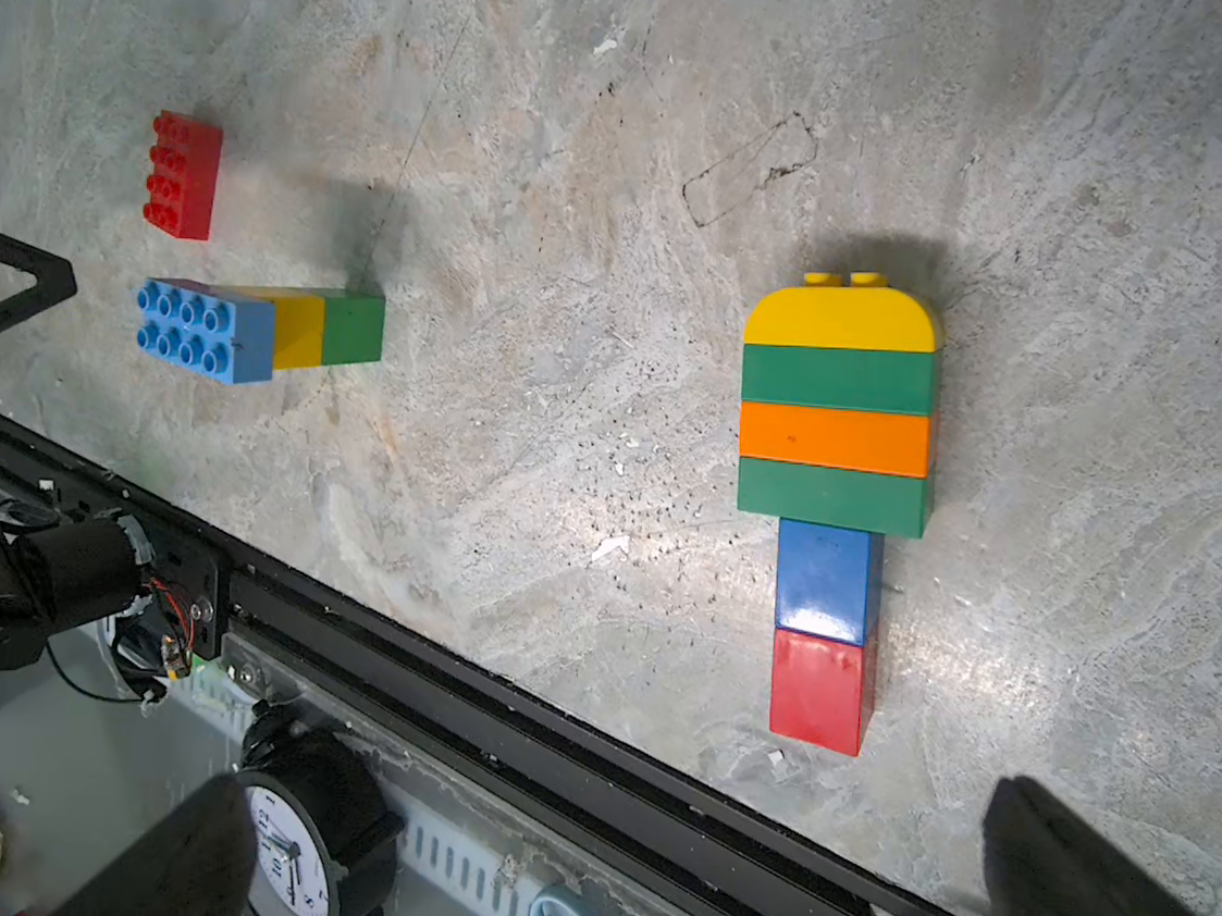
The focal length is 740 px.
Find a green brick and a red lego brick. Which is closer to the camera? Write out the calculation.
Green brick: pixel (832, 497), depth ≈ 25.4 cm
Red lego brick: pixel (187, 144), depth ≈ 42.3 cm
Depths: 25.4 < 42.3
Closer to the camera: green brick
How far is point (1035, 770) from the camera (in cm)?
26.0
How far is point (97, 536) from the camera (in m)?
0.482
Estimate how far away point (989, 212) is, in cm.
25.0
